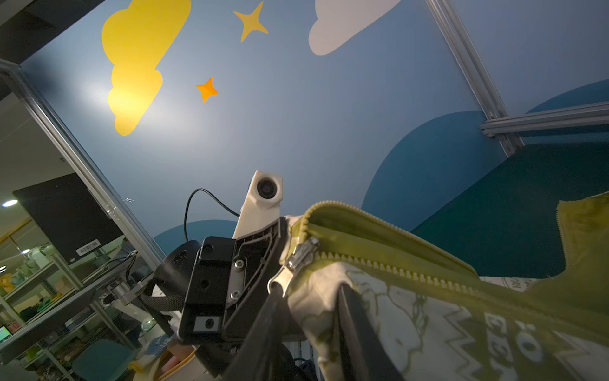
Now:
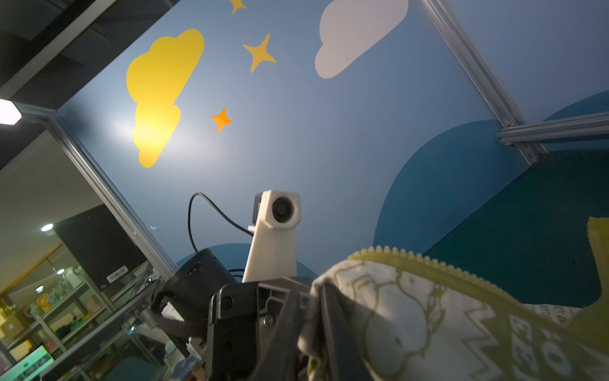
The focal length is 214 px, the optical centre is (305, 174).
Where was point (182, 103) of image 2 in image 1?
[164, 69]
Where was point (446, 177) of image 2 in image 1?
[430, 164]
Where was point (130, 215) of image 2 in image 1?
[103, 185]
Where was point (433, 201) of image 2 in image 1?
[416, 187]
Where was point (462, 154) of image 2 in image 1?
[447, 143]
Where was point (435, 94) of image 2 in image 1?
[426, 81]
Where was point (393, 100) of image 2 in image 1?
[385, 84]
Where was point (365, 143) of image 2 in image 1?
[355, 126]
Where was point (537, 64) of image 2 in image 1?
[524, 57]
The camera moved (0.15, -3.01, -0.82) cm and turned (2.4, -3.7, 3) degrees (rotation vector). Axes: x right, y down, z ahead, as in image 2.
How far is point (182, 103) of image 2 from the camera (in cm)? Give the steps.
In image 1: (164, 69)
Lens distortion: small, but non-square pixels can throw off triangulation
Depth ≈ 62.1 cm
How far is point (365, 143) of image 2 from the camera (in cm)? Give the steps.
In image 1: (355, 126)
Lens distortion: small
Without the rotation = (355, 126) rotated by (-2.4, 3.7, -3) degrees = (367, 132)
Shift in y = 132 - 143 = -11 px
Pixels from centre = 132 - 174 = -42 px
Depth = (focal length * move down - pixels from centre * move ahead) / shift = (214 * (-3.01) - (-42) * (-0.82)) / (-11) = (-644.14 - 34.44) / (-11) = -678.58 / (-11) = 61.7 cm
